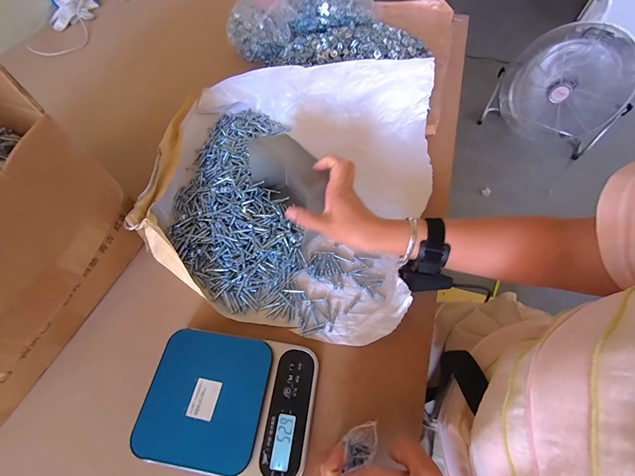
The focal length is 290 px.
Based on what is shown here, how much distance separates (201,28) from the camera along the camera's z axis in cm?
85.0

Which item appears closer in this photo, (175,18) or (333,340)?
(333,340)

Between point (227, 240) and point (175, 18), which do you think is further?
point (175, 18)

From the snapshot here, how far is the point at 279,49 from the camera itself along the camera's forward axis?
69.8 cm

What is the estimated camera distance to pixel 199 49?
86.0cm

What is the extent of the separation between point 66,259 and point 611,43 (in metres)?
1.88

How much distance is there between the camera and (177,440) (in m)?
0.32

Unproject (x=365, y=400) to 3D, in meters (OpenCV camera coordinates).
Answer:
(0.060, 0.203, 0.360)

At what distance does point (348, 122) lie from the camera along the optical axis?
0.59m

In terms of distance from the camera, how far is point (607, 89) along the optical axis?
121.9cm

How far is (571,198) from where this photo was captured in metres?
1.41

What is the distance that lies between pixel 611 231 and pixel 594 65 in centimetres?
148.1

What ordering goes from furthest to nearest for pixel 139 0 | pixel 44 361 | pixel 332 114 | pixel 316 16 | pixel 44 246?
1. pixel 139 0
2. pixel 316 16
3. pixel 332 114
4. pixel 44 361
5. pixel 44 246

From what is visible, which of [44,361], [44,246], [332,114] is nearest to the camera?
[44,246]

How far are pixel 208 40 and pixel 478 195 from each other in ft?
3.98

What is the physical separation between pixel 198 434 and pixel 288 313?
0.17 metres

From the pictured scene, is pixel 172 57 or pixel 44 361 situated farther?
pixel 172 57

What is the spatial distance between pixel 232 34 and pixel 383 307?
68.4 centimetres

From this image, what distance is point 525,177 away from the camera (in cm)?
146.9

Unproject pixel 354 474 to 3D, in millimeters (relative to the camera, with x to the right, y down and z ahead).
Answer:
(32, 208, 253)

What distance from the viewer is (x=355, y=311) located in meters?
0.42

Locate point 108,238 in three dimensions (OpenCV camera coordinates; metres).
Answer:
(-0.301, 0.001, 0.415)

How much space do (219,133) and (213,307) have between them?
37.9cm
